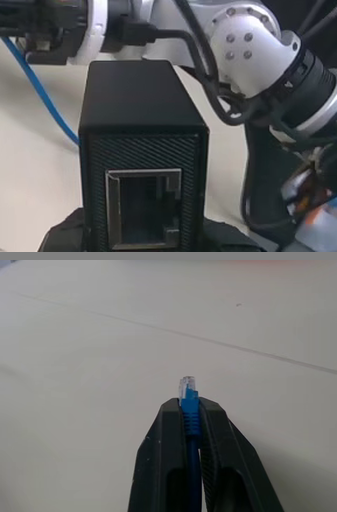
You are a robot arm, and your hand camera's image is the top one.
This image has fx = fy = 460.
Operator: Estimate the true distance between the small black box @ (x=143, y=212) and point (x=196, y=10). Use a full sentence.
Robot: The distance separating the small black box @ (x=143, y=212) and point (x=196, y=10) is roughly 28.1 centimetres.
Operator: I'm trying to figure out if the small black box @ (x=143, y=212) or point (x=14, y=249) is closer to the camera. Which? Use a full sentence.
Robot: Out of the small black box @ (x=143, y=212) and point (x=14, y=249), closest to the camera is the small black box @ (x=143, y=212).
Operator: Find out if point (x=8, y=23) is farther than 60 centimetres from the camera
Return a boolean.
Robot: false
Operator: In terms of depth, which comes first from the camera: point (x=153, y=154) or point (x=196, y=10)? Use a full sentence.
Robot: Measured from the camera, the closer of point (x=153, y=154) and point (x=196, y=10) is point (x=153, y=154).
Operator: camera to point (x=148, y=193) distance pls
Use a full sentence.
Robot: Point (x=148, y=193) lies at roughly 7.7 centimetres from the camera.
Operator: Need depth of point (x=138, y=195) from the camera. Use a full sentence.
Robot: The scene depth at point (x=138, y=195) is 7.7 centimetres.
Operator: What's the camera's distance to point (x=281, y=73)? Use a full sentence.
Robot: Relative to the camera, point (x=281, y=73) sits at a depth of 34.7 centimetres.
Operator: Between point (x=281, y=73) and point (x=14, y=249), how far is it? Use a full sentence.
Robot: The distance from point (x=14, y=249) to point (x=281, y=73) is 22.1 centimetres.
